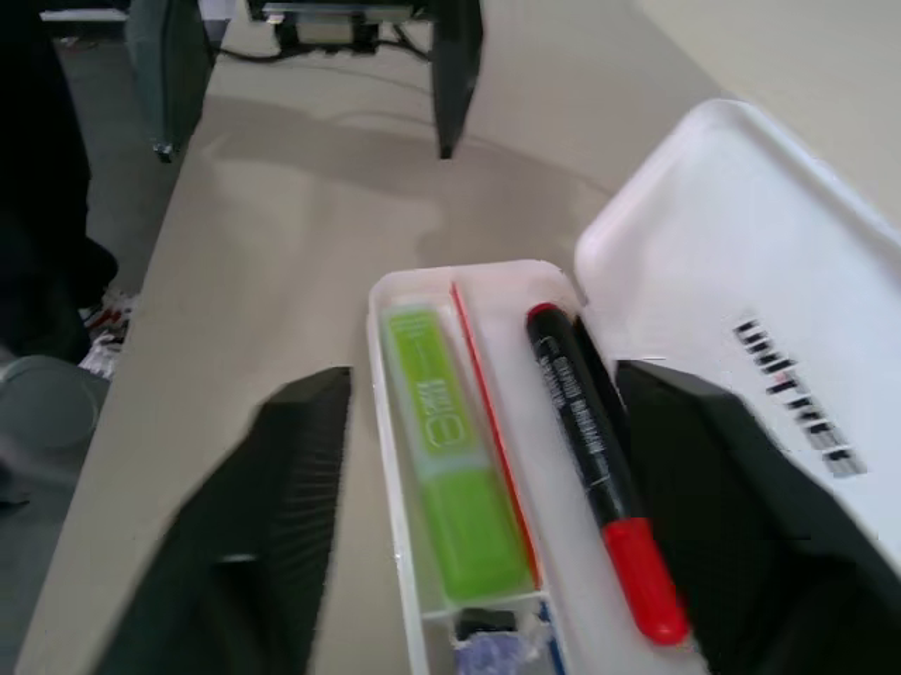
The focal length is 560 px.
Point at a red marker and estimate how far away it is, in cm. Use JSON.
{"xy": [642, 573], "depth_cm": 16.4}
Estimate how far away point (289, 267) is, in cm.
26.1
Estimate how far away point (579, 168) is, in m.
0.324
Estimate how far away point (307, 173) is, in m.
0.309
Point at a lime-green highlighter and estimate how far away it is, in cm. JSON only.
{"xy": [476, 540], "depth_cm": 16.6}
